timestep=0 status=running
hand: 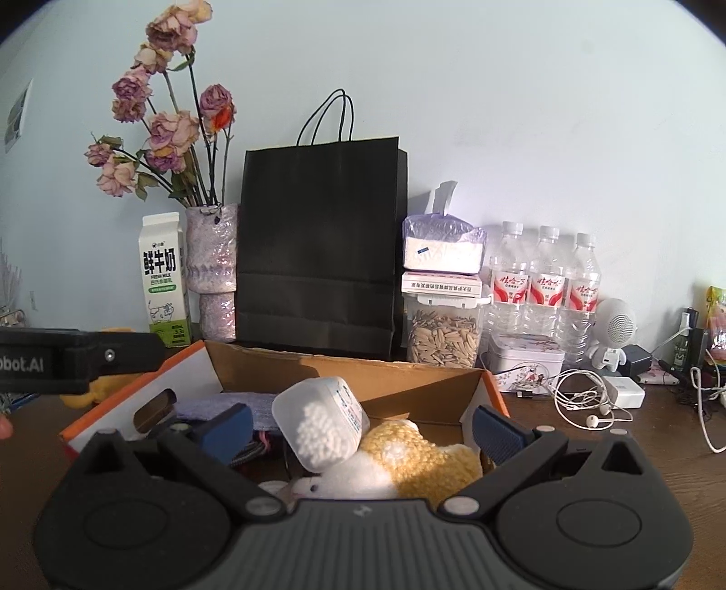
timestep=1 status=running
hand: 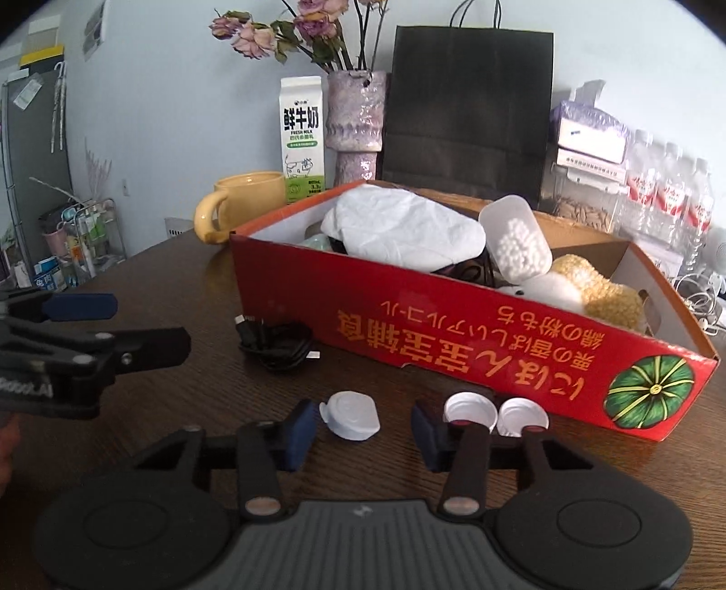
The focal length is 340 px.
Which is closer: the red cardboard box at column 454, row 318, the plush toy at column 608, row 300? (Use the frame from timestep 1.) the red cardboard box
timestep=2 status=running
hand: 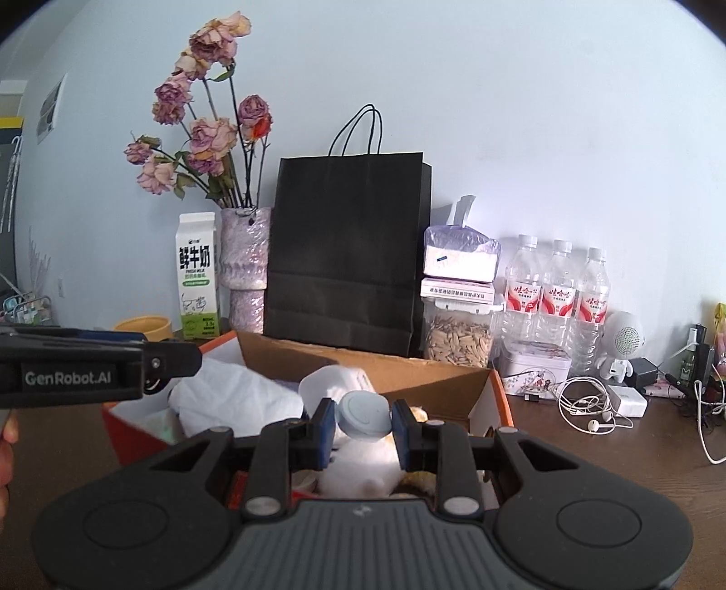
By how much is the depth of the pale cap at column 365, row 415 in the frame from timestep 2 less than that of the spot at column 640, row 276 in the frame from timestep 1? 106 millimeters
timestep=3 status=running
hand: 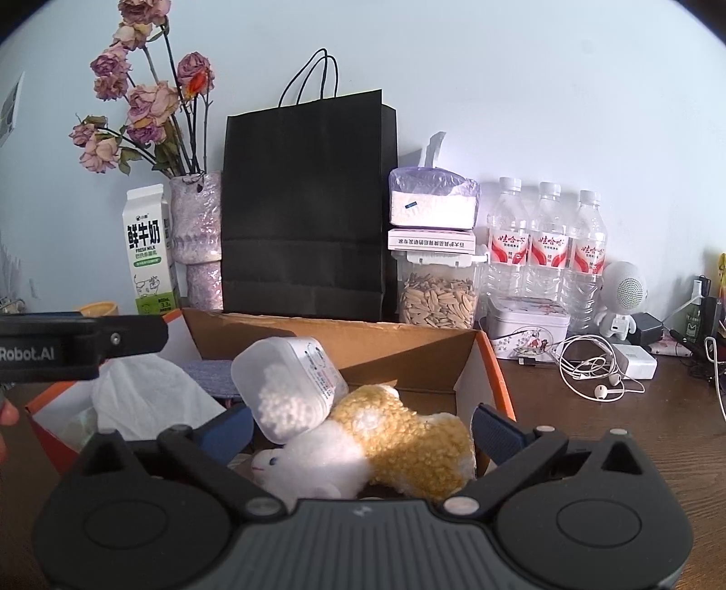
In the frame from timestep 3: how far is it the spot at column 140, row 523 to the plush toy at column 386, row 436 164 millimeters
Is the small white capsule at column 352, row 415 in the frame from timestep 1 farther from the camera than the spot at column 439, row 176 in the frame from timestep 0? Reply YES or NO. NO
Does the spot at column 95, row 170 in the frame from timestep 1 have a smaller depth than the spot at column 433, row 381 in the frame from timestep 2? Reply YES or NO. NO
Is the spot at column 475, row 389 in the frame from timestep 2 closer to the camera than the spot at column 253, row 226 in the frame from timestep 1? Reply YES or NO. NO
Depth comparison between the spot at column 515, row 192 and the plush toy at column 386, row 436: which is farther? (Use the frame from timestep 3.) the spot at column 515, row 192
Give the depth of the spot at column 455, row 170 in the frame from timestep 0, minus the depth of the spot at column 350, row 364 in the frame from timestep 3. 148 millimeters
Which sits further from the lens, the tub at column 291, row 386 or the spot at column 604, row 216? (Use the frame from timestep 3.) the spot at column 604, row 216
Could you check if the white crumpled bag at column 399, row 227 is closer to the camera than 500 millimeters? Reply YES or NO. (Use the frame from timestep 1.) YES
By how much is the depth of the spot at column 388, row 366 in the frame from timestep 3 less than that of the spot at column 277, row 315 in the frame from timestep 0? 187 millimeters
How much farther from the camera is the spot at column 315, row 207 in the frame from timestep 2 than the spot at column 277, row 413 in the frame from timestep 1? 332 millimeters
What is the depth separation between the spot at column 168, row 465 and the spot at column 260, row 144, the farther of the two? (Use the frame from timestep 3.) 343 millimeters
